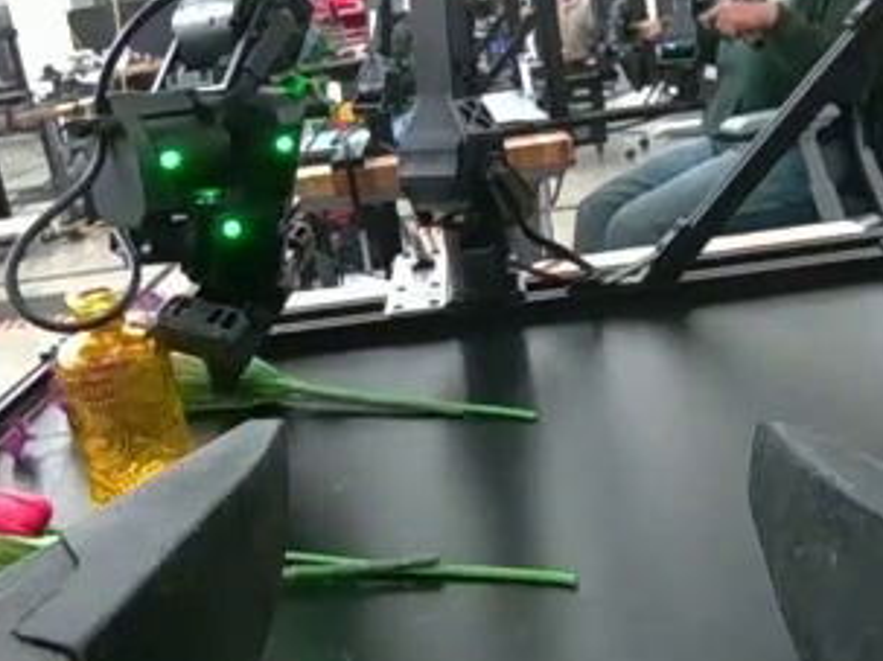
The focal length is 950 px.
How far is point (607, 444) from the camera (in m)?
0.54
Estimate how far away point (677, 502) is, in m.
0.47
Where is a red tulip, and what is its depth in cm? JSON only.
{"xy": [10, 511], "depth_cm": 49.5}
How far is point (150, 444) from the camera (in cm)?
54.1
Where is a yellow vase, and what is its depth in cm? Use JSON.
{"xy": [112, 368], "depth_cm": 52.2}
